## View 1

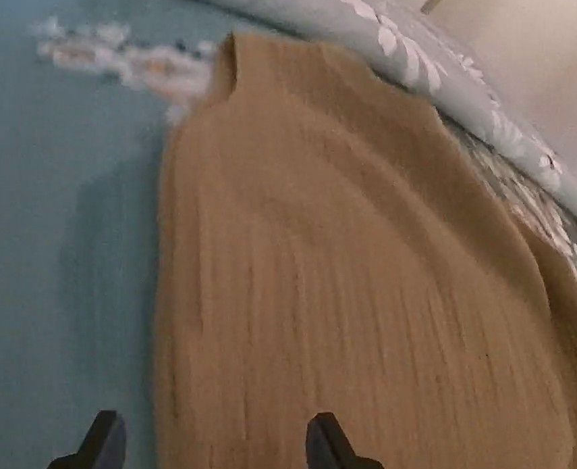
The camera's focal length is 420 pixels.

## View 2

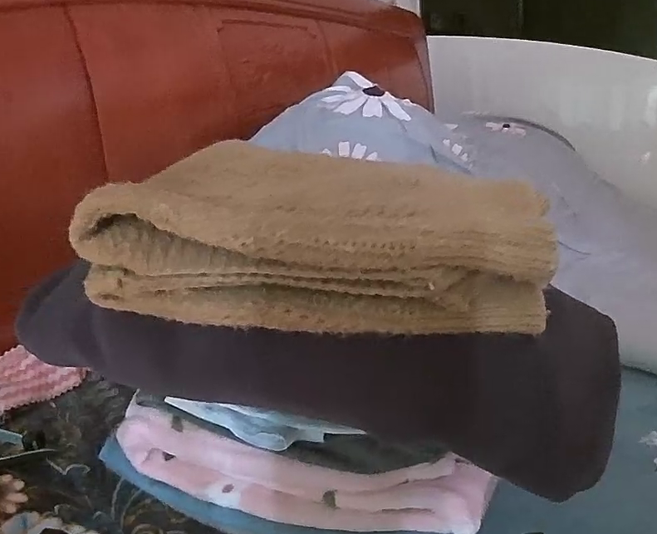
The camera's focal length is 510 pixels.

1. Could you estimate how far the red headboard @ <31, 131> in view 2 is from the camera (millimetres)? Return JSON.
{"estimate_mm": 555}
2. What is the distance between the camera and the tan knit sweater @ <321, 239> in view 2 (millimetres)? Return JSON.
{"estimate_mm": 236}
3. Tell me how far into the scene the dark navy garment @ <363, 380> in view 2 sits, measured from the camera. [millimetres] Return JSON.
{"estimate_mm": 251}
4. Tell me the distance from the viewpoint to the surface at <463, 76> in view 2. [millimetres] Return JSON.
{"estimate_mm": 1828}
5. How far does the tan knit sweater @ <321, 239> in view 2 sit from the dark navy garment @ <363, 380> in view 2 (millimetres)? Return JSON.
{"estimate_mm": 73}
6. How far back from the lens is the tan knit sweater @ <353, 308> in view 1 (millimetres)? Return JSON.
{"estimate_mm": 215}
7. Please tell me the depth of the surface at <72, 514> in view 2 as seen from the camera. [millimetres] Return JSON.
{"estimate_mm": 357}
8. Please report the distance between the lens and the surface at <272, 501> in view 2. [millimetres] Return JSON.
{"estimate_mm": 323}
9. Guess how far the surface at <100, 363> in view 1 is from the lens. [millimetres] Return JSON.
{"estimate_mm": 143}
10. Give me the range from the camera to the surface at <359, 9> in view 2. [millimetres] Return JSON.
{"estimate_mm": 1269}
